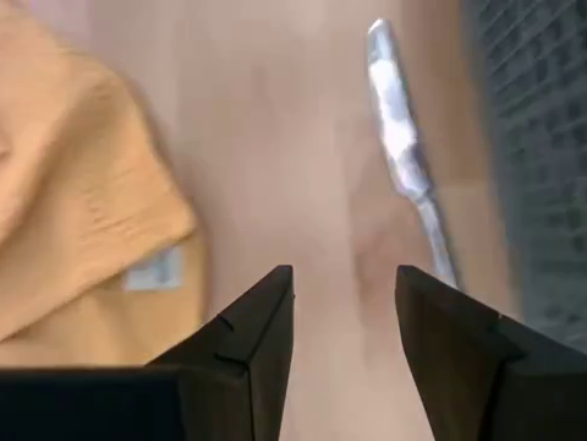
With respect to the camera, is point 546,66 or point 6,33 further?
point 6,33

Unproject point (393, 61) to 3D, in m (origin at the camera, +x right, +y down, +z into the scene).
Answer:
(0.062, -0.098, 0.243)

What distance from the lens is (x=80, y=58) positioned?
0.768 feet

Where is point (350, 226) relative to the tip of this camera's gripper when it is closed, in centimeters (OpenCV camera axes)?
(2.0, -1.5, 13.0)

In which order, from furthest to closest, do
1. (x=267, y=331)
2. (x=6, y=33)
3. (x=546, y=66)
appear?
(x=6, y=33) > (x=546, y=66) > (x=267, y=331)

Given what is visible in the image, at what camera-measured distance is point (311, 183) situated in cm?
24.0

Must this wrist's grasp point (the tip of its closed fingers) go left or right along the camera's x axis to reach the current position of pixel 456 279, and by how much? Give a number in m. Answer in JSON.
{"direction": "right", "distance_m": 0.084}

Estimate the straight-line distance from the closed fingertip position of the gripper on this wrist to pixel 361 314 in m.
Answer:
0.135

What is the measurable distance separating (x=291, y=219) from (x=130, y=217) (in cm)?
9.1

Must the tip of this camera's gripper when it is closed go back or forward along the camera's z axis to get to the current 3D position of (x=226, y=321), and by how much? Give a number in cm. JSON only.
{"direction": "back", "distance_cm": 3.6}

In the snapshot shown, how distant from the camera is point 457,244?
23.8 centimetres

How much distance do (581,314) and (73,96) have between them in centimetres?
29.5

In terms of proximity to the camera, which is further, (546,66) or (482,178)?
(482,178)

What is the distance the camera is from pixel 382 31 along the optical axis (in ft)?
0.801

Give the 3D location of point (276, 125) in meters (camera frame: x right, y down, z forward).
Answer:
(-0.010, -0.058, 0.242)

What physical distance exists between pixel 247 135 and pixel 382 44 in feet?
0.331

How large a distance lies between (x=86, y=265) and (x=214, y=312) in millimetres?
74

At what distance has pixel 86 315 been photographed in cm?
22.3

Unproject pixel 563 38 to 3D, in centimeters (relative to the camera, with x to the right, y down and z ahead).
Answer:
(12.1, -8.1, 17.2)

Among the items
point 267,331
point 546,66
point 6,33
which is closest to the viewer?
point 267,331

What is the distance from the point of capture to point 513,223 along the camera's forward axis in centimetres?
24.0

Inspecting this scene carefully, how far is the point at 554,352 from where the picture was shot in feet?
0.198

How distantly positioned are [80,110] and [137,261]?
0.088 meters

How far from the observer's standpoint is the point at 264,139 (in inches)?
9.49

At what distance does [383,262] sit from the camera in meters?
0.237

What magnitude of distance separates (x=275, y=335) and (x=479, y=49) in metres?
0.239
